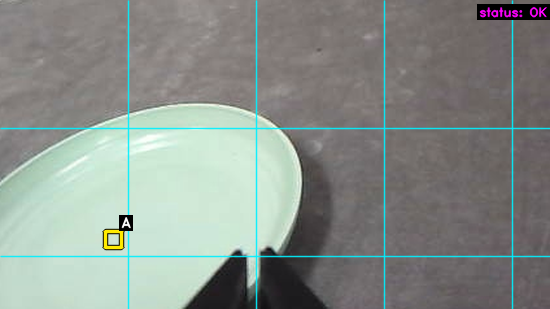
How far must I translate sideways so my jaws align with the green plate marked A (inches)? left 3.1
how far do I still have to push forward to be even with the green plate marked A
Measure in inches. 7.2
